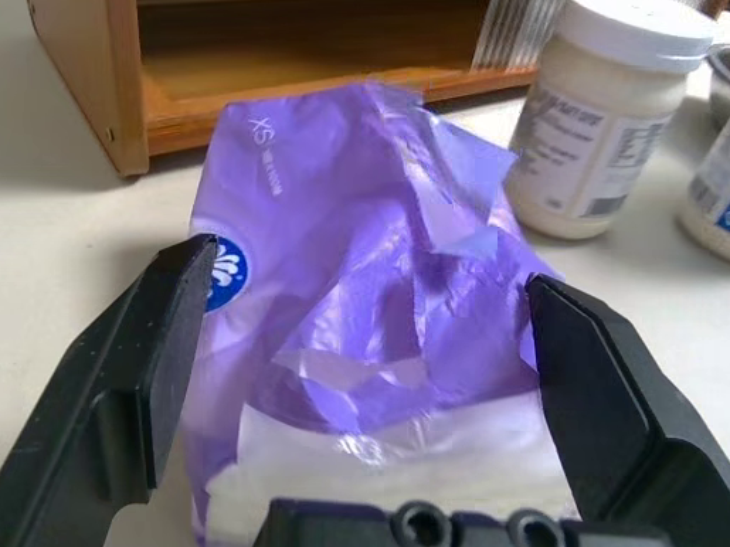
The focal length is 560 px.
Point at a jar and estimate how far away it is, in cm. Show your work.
Pixel: (624, 48)
Endpoints: (534, 85), (658, 137)
Size in the image = sqrt((658 - 534)^2 + (137 - 85)^2) = 134 px
Actual size: about 5.0 cm
Depth = focal length * actual size / size in the image = 560 * 5.0 / 134 = 20.9 cm
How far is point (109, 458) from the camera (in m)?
0.070
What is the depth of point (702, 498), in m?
0.067
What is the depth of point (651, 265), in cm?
23.2
